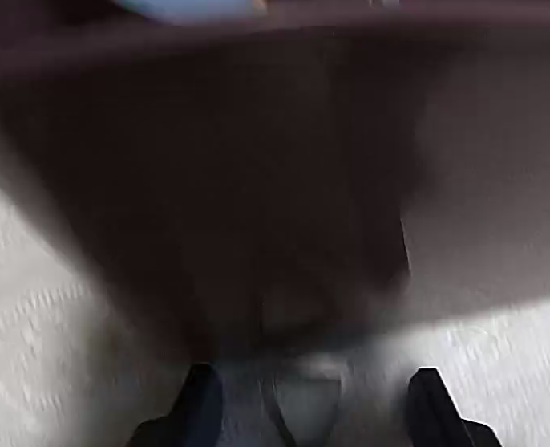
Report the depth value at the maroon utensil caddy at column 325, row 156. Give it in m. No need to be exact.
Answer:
0.06m
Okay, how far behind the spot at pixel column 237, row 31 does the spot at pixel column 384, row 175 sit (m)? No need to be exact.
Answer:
0.02m
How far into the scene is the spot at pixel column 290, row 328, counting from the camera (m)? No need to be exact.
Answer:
0.11m
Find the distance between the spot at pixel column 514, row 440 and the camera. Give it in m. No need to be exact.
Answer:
0.11m
